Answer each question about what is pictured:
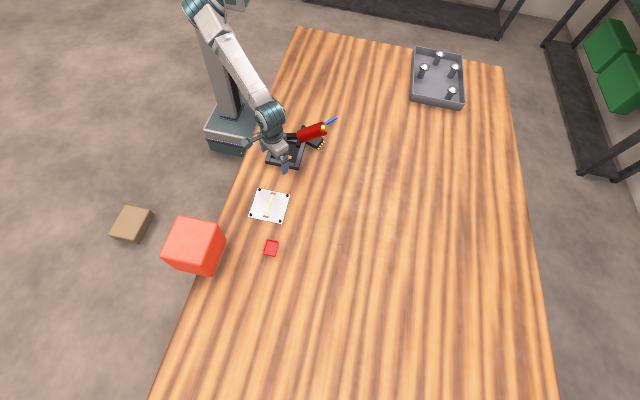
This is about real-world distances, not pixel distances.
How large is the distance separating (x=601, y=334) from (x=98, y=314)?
3020mm

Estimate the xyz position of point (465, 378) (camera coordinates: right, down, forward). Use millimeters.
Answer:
(440, 540, 872)

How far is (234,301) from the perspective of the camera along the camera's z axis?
3.018 feet

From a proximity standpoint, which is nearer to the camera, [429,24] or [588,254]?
[588,254]

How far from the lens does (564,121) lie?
268.8cm

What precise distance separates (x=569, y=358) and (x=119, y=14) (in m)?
4.62

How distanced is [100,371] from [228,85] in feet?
5.65

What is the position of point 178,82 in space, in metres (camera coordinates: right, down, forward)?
(-1.233, -1.024, 2.511)

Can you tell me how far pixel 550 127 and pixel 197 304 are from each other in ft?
10.47

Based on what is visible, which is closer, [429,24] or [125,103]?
[125,103]

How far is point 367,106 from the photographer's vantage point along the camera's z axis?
1.38m

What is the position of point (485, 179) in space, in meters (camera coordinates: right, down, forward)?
(0.707, -0.088, 1.231)

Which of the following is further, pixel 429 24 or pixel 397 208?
pixel 429 24

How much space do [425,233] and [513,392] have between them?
21.09 inches

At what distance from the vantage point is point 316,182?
1.15 meters

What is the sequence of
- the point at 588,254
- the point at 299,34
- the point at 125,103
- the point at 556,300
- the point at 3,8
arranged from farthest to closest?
the point at 3,8, the point at 125,103, the point at 588,254, the point at 556,300, the point at 299,34

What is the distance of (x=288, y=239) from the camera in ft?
3.38

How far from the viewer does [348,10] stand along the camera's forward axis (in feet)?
10.66

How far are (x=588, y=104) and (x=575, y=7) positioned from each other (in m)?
1.01

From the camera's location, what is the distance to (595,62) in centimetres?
260.2

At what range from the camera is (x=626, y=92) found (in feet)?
7.39

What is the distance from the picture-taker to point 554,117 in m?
2.70

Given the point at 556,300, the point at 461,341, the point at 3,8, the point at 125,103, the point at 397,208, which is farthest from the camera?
the point at 3,8
